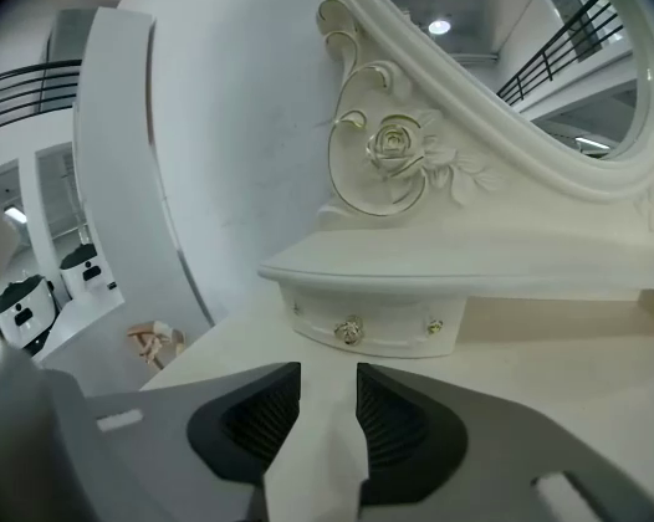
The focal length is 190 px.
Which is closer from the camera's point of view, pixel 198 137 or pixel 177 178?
pixel 198 137

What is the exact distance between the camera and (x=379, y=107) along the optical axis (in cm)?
19.4

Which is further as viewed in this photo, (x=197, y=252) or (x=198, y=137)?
(x=197, y=252)

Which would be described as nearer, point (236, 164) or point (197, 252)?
point (236, 164)

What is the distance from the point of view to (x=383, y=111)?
19.4 centimetres

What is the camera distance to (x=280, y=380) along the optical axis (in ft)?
0.238

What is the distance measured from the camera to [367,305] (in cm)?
15.4

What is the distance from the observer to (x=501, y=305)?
0.631 feet

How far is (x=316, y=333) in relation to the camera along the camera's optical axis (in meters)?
0.197

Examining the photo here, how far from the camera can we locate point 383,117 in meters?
0.196

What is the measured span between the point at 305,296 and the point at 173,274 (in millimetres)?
721

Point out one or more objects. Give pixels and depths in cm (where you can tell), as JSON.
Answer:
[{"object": "small raised shelf", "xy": [466, 269], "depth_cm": 11.3}, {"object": "drawer", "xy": [387, 325], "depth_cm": 15.5}, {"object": "flower-shaped knob", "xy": [347, 329], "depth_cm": 16.9}, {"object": "smaller stud", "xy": [435, 327], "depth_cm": 13.9}, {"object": "mirror", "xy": [517, 75]}]

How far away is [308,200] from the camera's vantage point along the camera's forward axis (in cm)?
33.4

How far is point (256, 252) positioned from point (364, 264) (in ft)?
1.168

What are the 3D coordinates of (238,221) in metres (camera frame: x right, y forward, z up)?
(-0.216, 0.434, 0.098)

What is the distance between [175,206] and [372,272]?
734 mm

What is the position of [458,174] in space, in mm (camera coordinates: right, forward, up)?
(151, 185, 104)

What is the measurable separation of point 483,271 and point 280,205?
346mm
